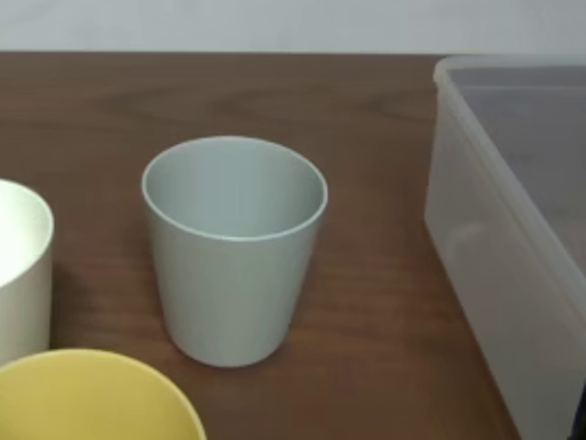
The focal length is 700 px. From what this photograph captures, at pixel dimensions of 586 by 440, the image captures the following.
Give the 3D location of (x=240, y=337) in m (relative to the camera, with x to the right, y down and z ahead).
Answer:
(-0.023, 0.050, 0.306)

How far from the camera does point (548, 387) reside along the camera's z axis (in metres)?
0.277

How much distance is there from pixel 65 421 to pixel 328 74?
1.364 ft

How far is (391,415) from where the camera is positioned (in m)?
0.310

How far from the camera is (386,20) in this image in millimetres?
591

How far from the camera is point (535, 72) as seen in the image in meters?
0.381

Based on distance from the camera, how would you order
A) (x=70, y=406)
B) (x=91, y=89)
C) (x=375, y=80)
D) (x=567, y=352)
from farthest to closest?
(x=375, y=80)
(x=91, y=89)
(x=567, y=352)
(x=70, y=406)

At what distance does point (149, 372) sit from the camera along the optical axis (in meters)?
0.206

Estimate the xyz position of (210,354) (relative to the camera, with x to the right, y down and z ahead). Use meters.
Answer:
(-0.038, 0.059, 0.314)

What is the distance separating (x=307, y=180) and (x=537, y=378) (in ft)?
0.391

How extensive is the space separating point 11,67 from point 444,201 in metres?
0.367

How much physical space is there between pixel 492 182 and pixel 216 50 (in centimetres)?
34.7

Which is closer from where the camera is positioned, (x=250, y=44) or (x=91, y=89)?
(x=91, y=89)

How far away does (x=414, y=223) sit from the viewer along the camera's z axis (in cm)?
42.4

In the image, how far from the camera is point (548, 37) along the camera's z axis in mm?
621

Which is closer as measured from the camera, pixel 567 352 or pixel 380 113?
pixel 567 352

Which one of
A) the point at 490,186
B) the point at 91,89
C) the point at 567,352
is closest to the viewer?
the point at 567,352

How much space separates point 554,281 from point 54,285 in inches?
9.18

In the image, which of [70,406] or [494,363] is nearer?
[70,406]

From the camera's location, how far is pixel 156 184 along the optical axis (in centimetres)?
29.3

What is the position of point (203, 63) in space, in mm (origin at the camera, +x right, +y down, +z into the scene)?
(-76, -132, 580)

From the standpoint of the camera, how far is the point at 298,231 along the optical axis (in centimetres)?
26.9

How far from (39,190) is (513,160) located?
0.919ft
